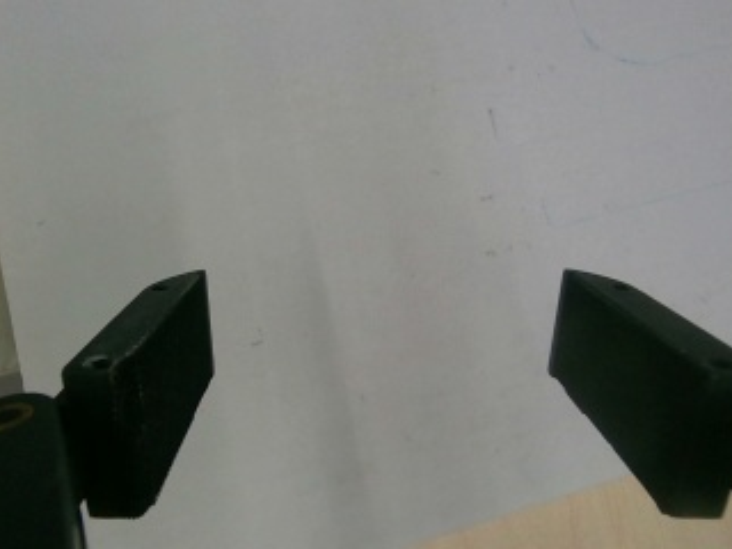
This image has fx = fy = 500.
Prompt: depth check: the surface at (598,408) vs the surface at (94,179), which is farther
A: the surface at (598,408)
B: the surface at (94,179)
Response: B

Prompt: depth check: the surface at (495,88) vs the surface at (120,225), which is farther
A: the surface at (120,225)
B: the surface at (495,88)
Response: B

